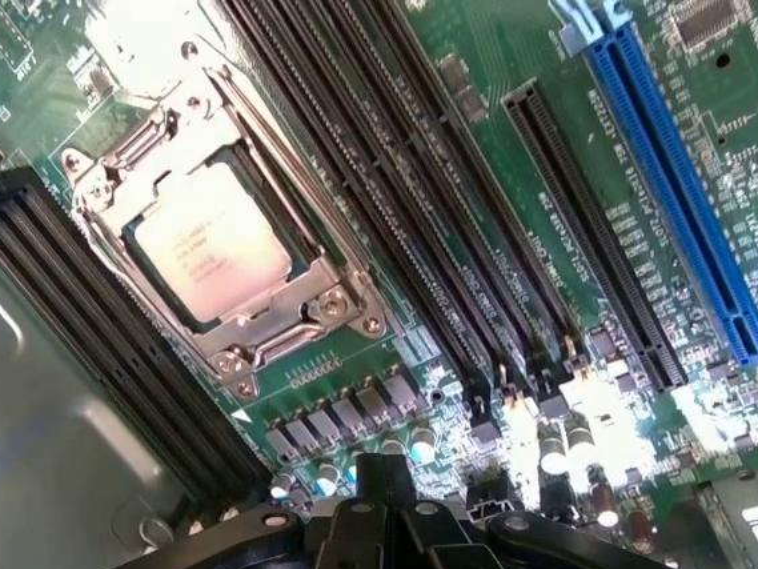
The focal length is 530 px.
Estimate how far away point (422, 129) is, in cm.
13.6
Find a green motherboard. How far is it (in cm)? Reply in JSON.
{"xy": [476, 52], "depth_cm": 12.8}
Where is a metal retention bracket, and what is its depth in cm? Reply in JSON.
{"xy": [315, 313], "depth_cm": 16.9}
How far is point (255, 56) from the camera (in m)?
0.14
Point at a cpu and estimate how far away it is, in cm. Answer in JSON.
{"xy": [208, 245], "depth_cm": 16.1}
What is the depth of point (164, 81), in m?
0.15
